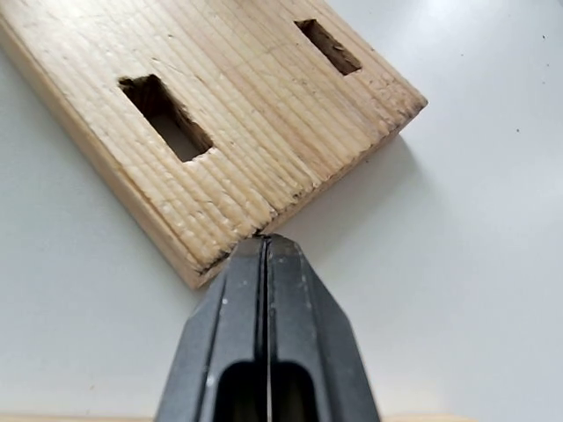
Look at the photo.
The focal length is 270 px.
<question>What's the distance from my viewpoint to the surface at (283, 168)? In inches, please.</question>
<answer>4 in</answer>
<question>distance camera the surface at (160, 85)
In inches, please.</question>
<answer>4 in</answer>
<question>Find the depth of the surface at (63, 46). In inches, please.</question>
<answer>4 in</answer>
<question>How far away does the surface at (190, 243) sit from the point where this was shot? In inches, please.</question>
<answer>3 in</answer>
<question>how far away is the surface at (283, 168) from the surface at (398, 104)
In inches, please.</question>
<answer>3 in</answer>
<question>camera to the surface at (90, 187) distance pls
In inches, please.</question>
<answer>4 in</answer>
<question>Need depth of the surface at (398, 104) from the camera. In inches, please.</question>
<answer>5 in</answer>
